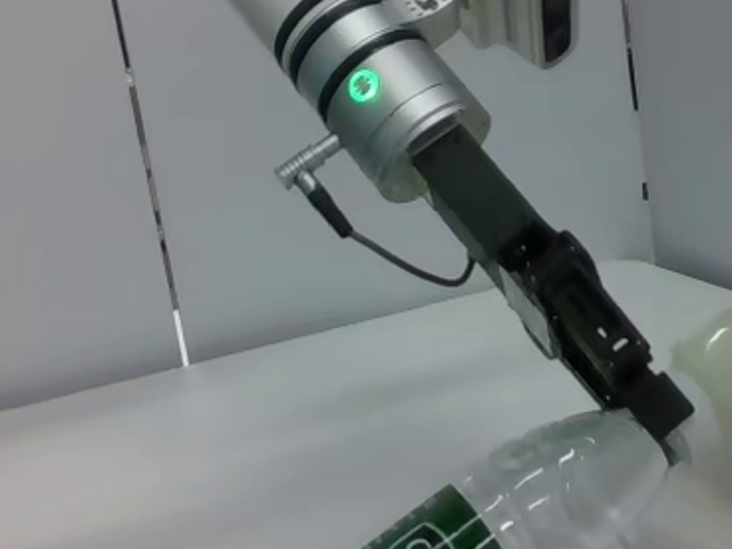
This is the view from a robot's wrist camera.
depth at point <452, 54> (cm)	95.2
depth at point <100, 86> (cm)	89.3
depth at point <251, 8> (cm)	50.8
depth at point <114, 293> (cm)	93.1
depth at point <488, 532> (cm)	42.7
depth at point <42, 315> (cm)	92.0
